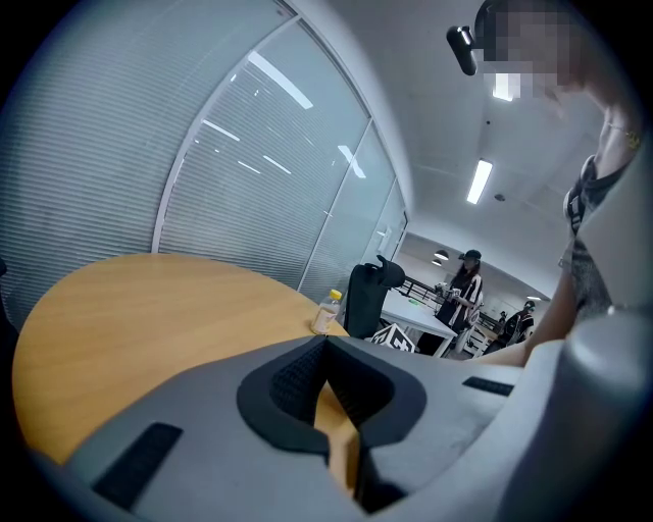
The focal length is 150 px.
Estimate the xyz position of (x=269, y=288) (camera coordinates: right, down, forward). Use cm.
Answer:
(-27.7, 13.2, 73.7)

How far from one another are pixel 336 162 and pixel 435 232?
365.3cm

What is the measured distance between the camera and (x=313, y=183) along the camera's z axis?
109.8 cm

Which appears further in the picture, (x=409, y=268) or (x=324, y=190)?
(x=409, y=268)

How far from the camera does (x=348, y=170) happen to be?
1.322 metres

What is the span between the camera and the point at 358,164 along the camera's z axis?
1.392m

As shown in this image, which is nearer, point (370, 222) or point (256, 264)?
point (256, 264)

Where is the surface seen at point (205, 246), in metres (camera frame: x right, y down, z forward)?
(-0.651, -0.084, 0.715)

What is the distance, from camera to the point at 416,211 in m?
3.781

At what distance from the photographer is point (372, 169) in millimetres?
1615

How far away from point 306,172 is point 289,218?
356mm

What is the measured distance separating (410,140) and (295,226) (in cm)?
266.1

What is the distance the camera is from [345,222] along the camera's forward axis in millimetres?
1617

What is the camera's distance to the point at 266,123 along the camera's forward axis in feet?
2.177

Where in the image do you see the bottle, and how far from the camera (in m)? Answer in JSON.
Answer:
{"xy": [327, 311], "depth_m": 0.521}

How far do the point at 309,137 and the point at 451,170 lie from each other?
3.383 m

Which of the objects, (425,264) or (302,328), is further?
(425,264)

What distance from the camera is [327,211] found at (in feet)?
4.407
